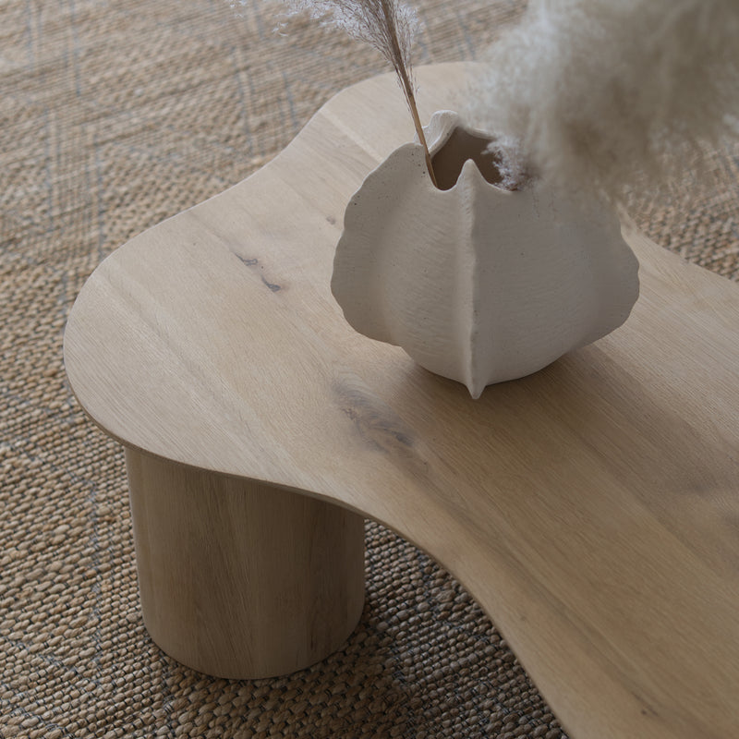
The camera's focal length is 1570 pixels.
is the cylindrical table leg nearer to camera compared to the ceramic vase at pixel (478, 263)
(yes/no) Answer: no
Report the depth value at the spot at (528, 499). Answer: approx. 1.158 metres
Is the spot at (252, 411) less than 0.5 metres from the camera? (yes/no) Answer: no
